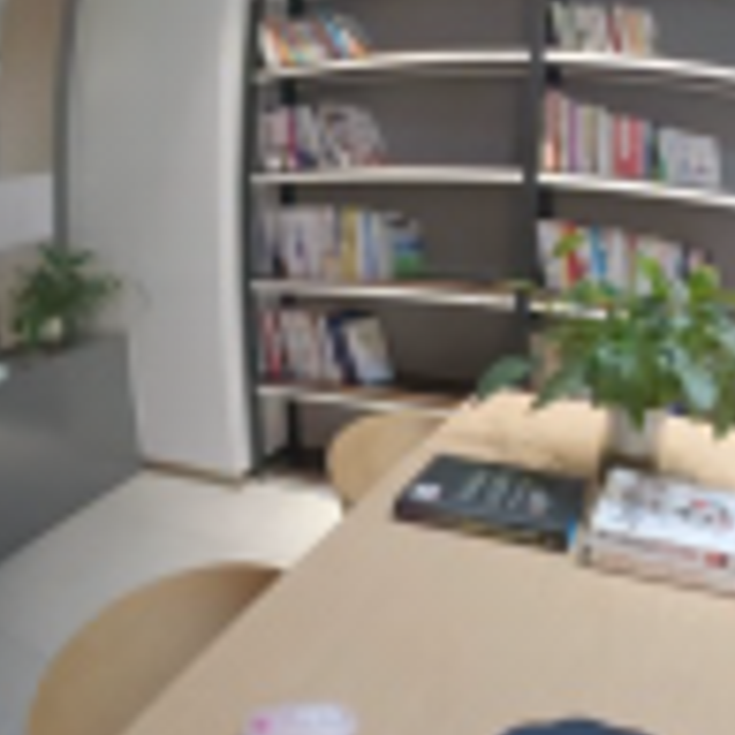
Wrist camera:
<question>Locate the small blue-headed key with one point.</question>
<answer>small blue-headed key not visible</answer>
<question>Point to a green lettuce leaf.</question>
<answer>not visible</answer>
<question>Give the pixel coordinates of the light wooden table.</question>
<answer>(435, 640)</answer>
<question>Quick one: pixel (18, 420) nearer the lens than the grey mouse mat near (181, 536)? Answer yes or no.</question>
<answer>not in frame</answer>
